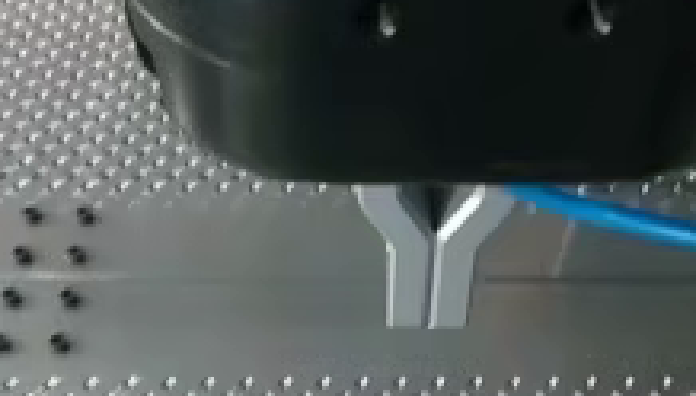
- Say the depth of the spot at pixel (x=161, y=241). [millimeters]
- about 561 mm
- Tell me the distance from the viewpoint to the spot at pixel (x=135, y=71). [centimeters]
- about 65.9 cm
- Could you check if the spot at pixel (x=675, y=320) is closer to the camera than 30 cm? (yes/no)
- no
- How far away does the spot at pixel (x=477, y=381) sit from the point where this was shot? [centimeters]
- about 50.5 cm
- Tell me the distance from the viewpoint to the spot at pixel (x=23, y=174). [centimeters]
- about 59.2 cm
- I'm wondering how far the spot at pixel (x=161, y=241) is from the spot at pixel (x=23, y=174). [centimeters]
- about 10.2 cm
